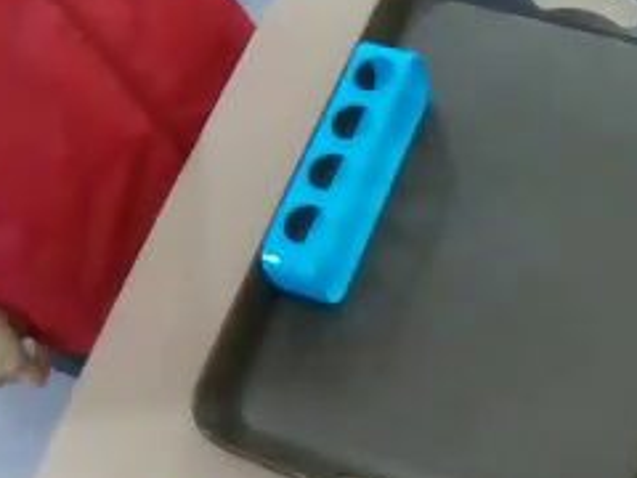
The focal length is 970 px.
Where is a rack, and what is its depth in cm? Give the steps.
Location: (346, 168)
Endpoints: (294, 293), (402, 47)
Span in pixels = √((402 - 294)² + (293 - 47)²) = 269 px
Real span ≈ 17.6 cm
Depth = focal length × real span / span in pixels = 970 × 17.6 / 269 = 63.5 cm
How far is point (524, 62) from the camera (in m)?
0.68
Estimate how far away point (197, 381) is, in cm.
58.2
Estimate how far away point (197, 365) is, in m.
0.62
